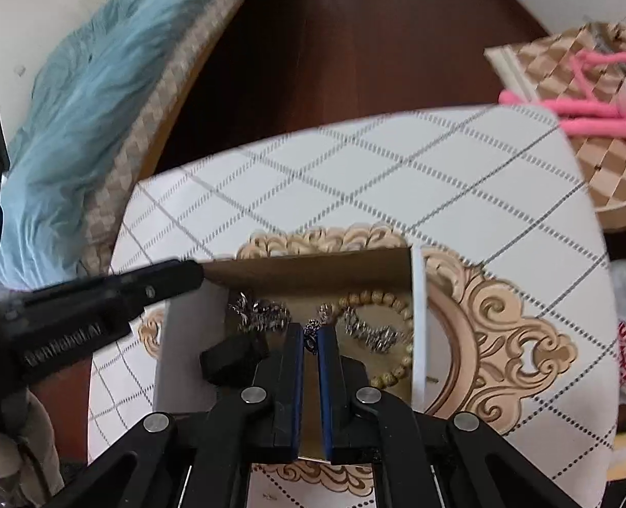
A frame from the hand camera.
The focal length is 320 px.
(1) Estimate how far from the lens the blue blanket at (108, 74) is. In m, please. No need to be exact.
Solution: 0.49 m
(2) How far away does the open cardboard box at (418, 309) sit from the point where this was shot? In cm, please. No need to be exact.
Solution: 15 cm
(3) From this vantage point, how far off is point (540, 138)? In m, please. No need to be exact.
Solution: 0.22 m
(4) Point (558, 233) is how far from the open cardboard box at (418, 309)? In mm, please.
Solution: 150 mm
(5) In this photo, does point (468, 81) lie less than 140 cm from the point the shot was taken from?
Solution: yes
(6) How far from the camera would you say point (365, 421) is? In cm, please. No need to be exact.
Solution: 7 cm
